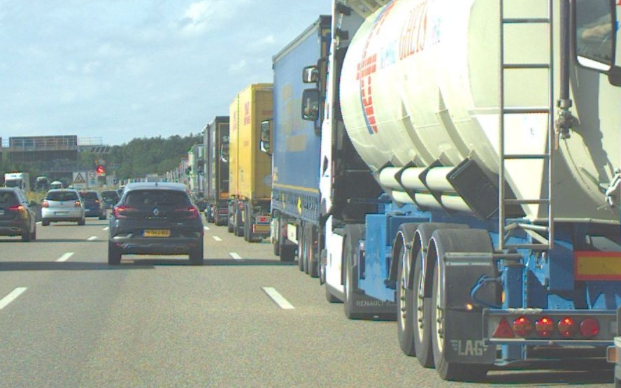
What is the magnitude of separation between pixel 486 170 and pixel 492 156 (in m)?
0.28

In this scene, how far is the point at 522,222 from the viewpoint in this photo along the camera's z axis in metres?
19.1

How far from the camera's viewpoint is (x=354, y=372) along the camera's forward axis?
19232 mm

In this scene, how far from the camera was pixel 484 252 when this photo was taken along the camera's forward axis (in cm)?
1805

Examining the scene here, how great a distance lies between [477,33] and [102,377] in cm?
417

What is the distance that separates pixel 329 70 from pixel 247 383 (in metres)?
13.0

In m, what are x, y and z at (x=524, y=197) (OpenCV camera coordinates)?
(1.58, 0.03, 17.81)

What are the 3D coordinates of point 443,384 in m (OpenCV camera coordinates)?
(1.00, 1.43, 18.24)

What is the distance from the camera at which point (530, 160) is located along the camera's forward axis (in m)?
16.1

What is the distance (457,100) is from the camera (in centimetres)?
1829

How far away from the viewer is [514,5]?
16.3 metres

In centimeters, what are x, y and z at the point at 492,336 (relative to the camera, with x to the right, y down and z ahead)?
(134, 105, 1779)

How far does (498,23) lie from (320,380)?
3560mm

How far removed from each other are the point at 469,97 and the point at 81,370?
3964mm

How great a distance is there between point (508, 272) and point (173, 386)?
265cm

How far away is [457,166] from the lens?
815 inches

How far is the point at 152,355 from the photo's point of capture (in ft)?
69.2

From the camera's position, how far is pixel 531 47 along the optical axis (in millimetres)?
16349
